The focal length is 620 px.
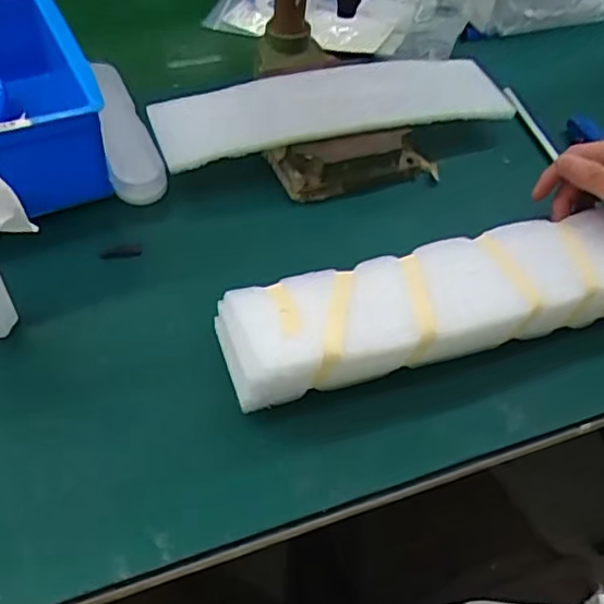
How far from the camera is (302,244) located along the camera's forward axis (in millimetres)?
532

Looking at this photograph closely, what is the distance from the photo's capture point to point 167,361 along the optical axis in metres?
0.428

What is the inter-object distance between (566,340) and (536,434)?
0.281 ft

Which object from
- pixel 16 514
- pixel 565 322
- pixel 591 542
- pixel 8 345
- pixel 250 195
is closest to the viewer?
pixel 16 514

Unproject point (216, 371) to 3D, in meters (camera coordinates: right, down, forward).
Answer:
(-0.059, 0.048, 0.428)

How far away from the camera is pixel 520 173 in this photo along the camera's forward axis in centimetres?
58.8

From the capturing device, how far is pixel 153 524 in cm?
35.3

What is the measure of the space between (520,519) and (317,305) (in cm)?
30.6

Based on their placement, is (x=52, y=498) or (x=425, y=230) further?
(x=425, y=230)

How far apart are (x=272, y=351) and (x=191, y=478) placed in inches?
3.67

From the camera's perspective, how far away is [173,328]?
446mm

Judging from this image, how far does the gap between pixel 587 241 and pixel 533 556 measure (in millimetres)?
274

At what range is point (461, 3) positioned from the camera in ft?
2.428

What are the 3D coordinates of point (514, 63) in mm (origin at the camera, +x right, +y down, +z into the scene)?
(214, -240, 661)

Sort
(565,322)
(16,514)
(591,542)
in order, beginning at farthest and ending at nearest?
(591,542) > (565,322) > (16,514)

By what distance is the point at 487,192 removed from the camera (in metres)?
0.581

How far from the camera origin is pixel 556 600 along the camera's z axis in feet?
1.700

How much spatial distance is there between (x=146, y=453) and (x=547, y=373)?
0.285 m

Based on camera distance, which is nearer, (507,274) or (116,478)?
(116,478)

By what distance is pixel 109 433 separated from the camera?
392 millimetres

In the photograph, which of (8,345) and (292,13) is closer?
(8,345)

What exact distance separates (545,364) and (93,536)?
1.074ft

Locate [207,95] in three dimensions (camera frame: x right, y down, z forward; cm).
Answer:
(-8.1, -17.5, 54.3)
